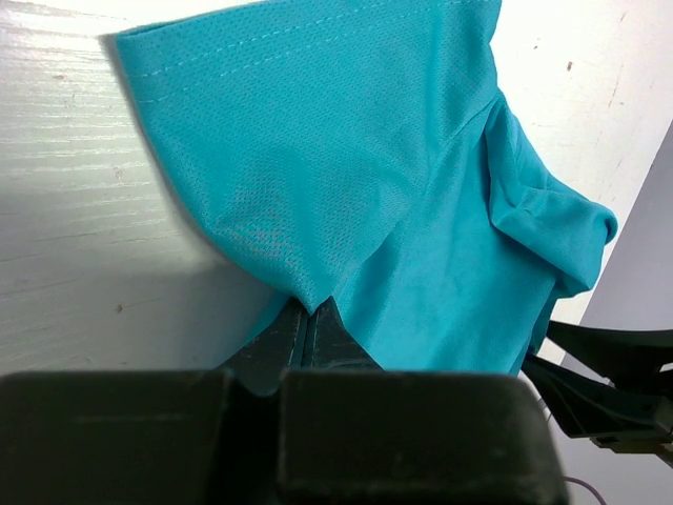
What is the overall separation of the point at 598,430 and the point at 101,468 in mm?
373

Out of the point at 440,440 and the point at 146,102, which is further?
the point at 146,102

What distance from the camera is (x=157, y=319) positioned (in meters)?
0.137

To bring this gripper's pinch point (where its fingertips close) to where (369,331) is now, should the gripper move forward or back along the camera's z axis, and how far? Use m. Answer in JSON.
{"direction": "forward", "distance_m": 0.066}

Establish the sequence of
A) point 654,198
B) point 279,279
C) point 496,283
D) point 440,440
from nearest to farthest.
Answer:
point 440,440 < point 279,279 < point 496,283 < point 654,198

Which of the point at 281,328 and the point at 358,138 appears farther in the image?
the point at 358,138

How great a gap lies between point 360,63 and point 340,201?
50 mm

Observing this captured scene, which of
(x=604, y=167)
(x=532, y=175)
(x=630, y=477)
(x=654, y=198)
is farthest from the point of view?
(x=630, y=477)

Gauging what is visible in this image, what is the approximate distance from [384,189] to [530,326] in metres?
0.204

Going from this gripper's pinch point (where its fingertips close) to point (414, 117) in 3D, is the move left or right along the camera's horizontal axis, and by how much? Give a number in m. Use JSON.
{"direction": "right", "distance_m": 0.042}

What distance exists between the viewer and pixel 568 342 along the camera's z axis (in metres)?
0.356

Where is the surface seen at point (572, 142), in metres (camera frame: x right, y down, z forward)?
(0.193, -0.090, 0.324)

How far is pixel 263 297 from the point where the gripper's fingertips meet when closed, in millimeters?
27

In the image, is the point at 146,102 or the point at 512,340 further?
the point at 512,340

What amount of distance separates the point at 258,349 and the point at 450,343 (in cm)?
23.9

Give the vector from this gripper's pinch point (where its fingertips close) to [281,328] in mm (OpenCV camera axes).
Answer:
(-7, 2, -44)

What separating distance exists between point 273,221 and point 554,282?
245mm

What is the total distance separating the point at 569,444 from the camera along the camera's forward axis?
787 millimetres

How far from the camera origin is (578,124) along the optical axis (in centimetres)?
31.7

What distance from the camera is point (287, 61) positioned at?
128 mm

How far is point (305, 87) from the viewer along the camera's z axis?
13.6 cm

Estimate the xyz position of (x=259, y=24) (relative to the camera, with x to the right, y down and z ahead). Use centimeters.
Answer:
(-2.0, -6.6, 11.7)

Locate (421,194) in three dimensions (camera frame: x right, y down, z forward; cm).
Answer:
(4.4, -3.0, 19.6)

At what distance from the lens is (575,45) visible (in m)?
0.260

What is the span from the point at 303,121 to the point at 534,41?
0.165 metres

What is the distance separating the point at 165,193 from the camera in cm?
12.1

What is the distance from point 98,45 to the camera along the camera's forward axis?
0.096 meters
